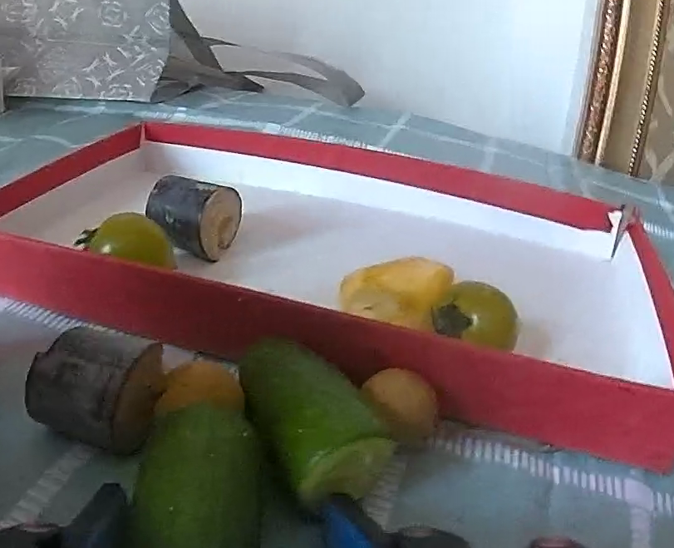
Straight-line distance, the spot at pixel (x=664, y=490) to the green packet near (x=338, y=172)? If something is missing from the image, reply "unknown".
unknown
